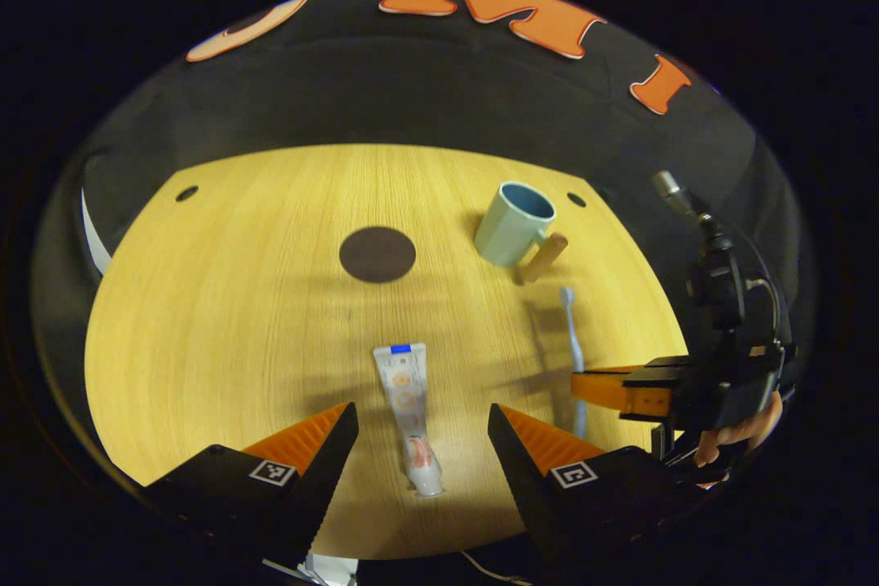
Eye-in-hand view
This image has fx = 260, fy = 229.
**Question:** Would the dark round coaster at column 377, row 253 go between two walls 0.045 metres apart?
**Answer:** no

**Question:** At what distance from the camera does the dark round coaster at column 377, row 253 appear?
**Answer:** Maybe 31.2 centimetres.

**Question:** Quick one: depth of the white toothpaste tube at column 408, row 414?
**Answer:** I'd estimate 21.0 centimetres.

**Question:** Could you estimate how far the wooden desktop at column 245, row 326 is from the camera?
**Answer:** The depth is 23.0 centimetres.

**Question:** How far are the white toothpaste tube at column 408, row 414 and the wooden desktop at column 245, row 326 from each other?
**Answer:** 19.7 centimetres

